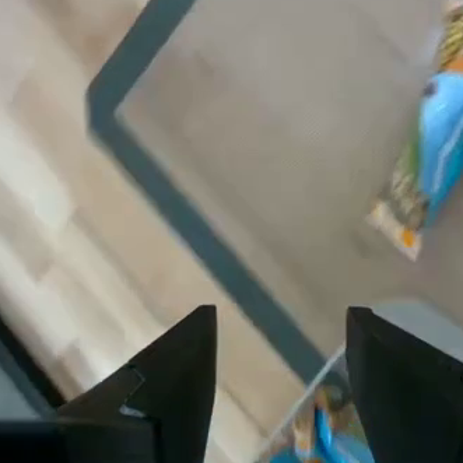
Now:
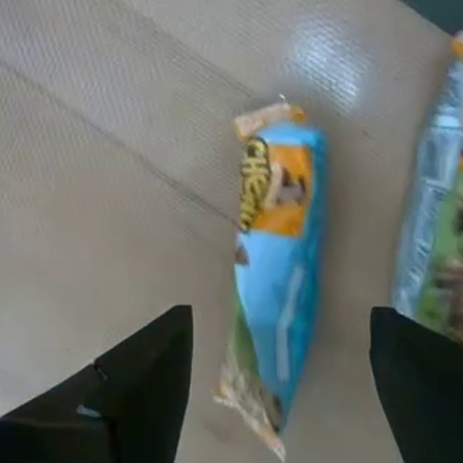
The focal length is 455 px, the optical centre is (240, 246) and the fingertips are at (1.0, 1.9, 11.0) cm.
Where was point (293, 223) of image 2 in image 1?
out of view
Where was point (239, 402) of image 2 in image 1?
[391, 211]
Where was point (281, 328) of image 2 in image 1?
[445, 151]
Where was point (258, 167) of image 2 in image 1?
out of view
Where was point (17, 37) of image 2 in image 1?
out of view
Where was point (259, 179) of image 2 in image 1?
[462, 36]
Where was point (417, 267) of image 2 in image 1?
out of view
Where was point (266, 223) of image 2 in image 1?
[457, 67]
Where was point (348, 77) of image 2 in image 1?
out of view
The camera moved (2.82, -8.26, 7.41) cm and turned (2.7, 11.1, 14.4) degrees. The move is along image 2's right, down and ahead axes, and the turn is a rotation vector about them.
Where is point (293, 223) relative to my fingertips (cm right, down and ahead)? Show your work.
Same point in image 1: out of view, so can't triangulate
Estimated depth ≈ 15.0 cm
Right of the camera = (x - centre x) · depth / focal length = (293 - 240) · 15.0 / 455 = 1.7 cm
Down from the camera = (y - centre y) · depth / focal length = (223 - 246) · 15.0 / 455 = -0.8 cm
From the fingertips = (right, down, depth) - fingertips = (1.7, -0.8, 15.0) - (1.0, 1.9, 11.0) = (0.7, -2.7, 4.0) cm
Would closing now pinch that exact spot? no
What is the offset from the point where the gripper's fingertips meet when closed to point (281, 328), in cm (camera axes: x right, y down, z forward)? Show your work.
Same point in image 1: (445, 151)
Lens distortion: small
Without the rotation = (445, 151) rotated by (-2.7, -11.1, -14.4) degrees = (321, 144)
Shift in y = 144 - 328 = -184 px
Pixels from centre = 144 - 246 = -102 px
Depth = (focal length · move down - pixels from centre · move ahead) / shift = (455 · (-8.26) - (-102) · 7.41) / (-184) = (-3758.3 - (-755.82)) / (-184) = -3002.48 / (-184) = 16.3 cm
Right of the camera = (x - centre x) · depth / focal length = (281 - 240) · 16.3 / 455 = 1.5 cm
Down from the camera = (y - centre y) · depth / focal length = (328 - 246) · 16.3 / 455 = 2.9 cm
From the fingertips = (right, down, depth) - fingertips = (1.5, 2.9, 16.3) - (1.0, 1.9, 11.0) = (0.5, 1.0, 5.3) cm
Would closing now pinch that exact spot? no
